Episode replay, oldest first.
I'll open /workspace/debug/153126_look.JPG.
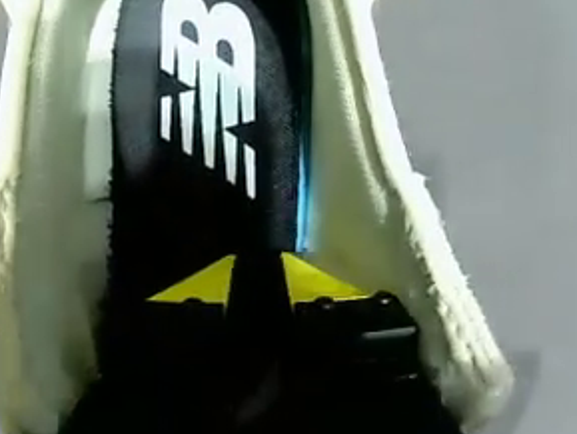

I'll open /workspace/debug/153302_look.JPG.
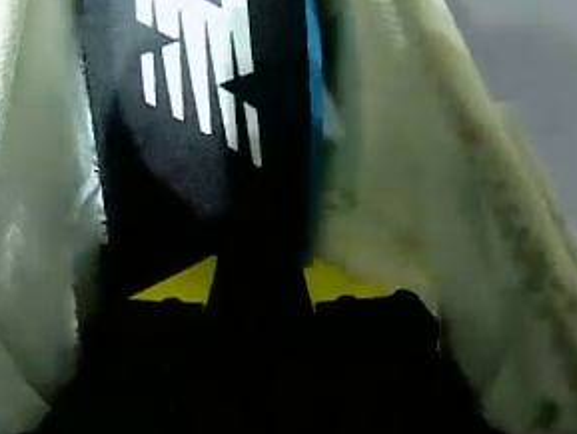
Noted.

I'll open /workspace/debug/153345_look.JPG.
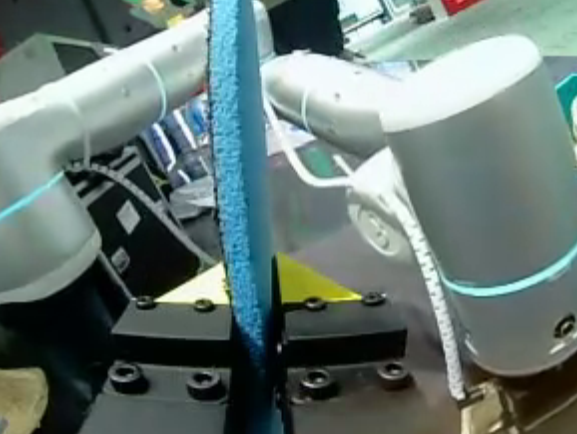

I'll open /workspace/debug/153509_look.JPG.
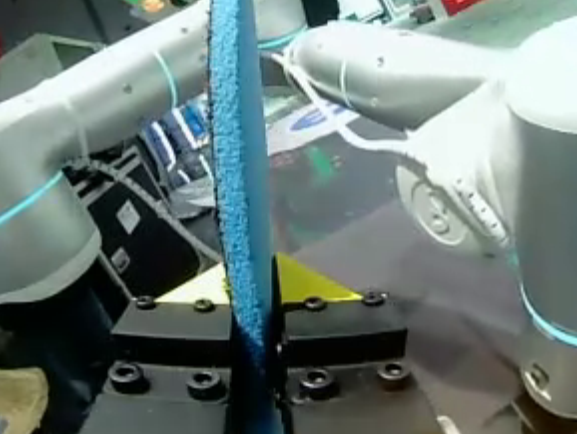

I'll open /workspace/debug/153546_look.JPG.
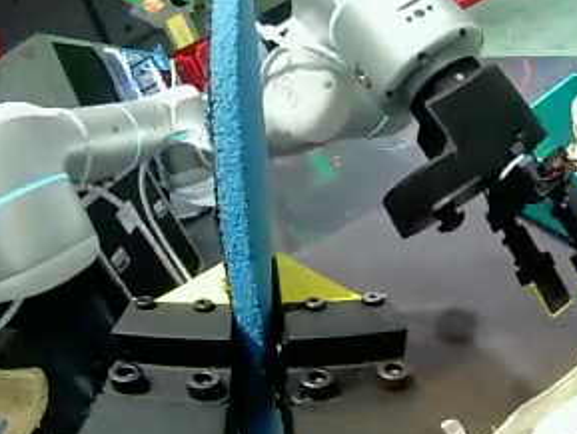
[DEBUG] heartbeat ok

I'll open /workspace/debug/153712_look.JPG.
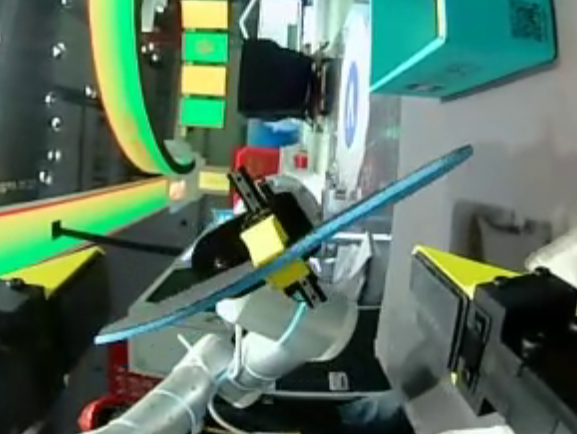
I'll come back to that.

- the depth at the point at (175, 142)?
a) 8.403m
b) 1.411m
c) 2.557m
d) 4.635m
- a)
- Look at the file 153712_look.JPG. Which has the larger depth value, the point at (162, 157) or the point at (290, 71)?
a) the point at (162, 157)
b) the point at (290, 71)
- a)
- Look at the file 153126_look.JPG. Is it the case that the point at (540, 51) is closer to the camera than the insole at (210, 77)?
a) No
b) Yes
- a)
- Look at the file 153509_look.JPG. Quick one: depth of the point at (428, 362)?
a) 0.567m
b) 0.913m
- a)
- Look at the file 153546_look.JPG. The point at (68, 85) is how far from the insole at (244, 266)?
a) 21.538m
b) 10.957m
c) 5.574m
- c)
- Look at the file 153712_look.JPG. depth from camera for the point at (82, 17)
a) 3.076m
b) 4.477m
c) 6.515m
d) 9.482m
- c)
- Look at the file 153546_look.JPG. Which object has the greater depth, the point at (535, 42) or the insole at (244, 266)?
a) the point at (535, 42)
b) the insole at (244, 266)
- a)
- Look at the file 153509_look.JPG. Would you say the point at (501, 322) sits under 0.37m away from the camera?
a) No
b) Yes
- a)
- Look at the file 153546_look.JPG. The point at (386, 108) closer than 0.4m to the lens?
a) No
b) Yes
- b)
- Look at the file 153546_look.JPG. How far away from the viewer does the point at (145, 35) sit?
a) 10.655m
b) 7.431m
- b)
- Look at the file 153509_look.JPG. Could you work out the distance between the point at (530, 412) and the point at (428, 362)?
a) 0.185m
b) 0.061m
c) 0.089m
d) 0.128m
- a)
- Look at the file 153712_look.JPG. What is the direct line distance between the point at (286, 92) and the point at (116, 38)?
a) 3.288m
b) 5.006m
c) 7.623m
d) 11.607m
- a)
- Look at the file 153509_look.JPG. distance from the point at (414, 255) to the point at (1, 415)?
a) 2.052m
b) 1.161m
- a)
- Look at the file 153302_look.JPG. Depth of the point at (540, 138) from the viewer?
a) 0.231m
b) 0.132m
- b)
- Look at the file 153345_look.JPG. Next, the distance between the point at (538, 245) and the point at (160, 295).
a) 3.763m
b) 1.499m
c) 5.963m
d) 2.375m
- d)
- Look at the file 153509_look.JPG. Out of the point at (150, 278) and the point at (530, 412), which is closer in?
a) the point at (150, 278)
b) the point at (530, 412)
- b)
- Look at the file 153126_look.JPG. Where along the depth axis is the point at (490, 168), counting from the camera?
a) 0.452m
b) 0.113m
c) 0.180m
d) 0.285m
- c)
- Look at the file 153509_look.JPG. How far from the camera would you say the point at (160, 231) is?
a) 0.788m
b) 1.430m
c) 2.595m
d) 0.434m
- c)
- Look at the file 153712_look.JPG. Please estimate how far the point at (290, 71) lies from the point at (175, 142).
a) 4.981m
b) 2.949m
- b)
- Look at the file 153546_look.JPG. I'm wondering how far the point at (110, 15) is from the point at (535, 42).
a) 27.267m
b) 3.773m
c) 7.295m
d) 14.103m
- c)
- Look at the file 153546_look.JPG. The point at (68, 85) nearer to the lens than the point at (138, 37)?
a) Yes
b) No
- a)
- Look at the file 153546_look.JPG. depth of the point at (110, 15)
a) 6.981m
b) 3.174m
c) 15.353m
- a)
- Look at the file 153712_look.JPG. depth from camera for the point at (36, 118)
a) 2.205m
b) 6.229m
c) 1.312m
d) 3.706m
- b)
